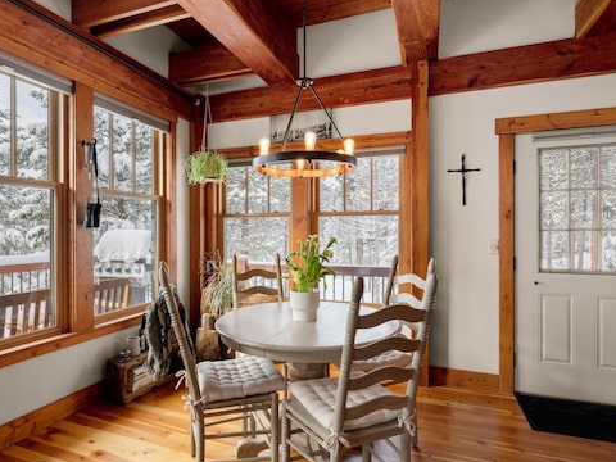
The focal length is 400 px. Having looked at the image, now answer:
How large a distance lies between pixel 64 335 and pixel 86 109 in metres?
1.63

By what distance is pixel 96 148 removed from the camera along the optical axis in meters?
3.03

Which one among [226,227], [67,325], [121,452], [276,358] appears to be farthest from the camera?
[226,227]

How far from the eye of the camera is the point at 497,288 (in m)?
3.32

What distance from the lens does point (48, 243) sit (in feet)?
8.76

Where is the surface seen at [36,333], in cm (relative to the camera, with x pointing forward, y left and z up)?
(257, 182, -68)

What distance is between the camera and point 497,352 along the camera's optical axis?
331 centimetres

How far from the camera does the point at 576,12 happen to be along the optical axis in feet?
10.2

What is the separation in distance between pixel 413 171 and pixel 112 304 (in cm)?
274

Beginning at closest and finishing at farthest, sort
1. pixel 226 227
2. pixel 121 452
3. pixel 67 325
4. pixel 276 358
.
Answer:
pixel 276 358, pixel 121 452, pixel 67 325, pixel 226 227

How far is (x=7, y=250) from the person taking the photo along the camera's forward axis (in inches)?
93.9

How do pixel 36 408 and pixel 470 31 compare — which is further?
pixel 470 31

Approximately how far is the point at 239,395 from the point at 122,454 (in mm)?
907

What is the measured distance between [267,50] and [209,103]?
51.2 inches

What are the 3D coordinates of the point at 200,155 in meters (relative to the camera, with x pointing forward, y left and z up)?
(3.52, 0.97, 0.67)

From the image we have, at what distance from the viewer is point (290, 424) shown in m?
2.03

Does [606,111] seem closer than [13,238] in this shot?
No

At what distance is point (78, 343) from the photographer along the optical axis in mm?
2783

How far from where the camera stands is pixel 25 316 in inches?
98.7

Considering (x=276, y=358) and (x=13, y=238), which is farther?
(x=13, y=238)

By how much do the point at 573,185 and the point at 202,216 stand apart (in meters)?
3.25

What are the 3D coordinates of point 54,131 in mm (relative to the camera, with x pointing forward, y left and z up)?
(2731, 1811, 710)

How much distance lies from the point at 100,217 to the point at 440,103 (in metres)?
2.92
